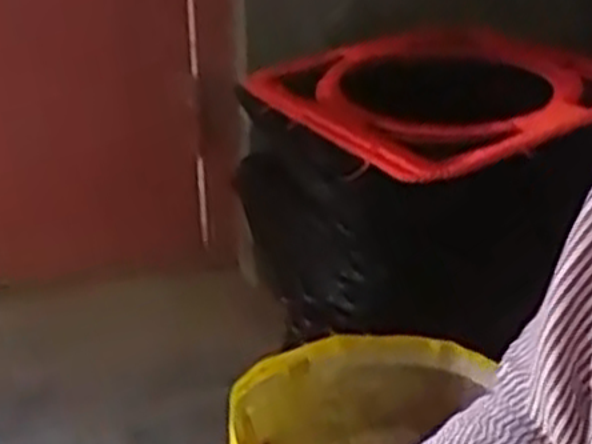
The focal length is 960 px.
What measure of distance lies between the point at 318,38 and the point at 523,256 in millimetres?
352

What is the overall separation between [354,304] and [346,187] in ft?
0.38

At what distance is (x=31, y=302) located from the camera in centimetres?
118.1

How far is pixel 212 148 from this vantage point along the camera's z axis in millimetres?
1268

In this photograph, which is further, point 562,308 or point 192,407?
point 192,407

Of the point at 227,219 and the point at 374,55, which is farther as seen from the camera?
the point at 227,219

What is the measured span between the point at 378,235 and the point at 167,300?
0.50m

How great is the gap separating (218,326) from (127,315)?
0.16 meters

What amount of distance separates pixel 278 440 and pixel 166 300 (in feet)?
1.62

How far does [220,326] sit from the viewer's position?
1368 millimetres

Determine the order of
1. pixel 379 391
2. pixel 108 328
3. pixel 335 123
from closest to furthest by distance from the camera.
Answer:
pixel 379 391 → pixel 335 123 → pixel 108 328

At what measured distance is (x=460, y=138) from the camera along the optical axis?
2.936ft

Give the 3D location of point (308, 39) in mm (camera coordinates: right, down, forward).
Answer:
(14, -207, 1096)

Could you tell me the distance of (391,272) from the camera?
2.878 ft

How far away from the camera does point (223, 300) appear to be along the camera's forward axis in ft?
4.47

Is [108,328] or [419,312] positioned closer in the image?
[419,312]

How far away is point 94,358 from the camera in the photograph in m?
1.24

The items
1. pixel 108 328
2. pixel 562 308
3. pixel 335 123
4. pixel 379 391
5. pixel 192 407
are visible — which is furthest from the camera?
pixel 108 328

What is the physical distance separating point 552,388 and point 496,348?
0.60 meters

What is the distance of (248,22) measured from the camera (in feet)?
3.75

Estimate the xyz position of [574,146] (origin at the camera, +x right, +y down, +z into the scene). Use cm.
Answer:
(26.1, -7.1, 90.9)

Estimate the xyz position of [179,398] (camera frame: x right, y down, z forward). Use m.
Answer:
(-0.135, 0.203, 1.104)

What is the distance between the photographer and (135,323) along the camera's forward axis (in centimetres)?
126.5
